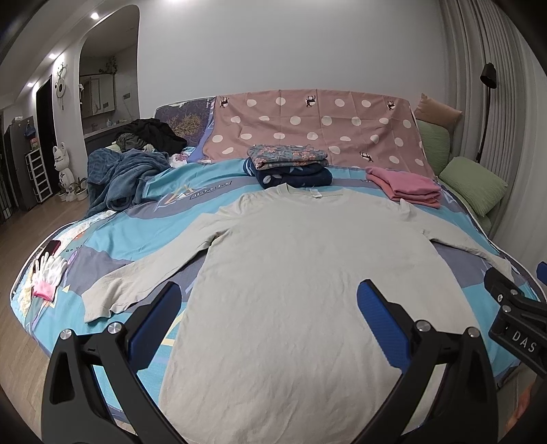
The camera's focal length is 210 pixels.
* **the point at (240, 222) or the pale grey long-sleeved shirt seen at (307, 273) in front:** The pale grey long-sleeved shirt seen at (307, 273).
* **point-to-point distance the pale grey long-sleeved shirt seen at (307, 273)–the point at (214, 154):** 1.017 m.
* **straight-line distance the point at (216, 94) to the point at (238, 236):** 1.424 m.
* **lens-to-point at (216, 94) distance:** 1.351 m.
